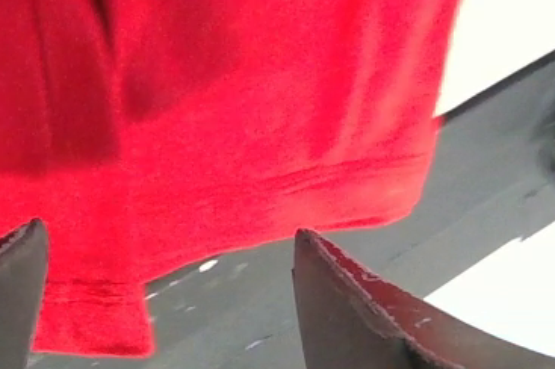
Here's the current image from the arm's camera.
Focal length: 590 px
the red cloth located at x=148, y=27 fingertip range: 0.06 meters
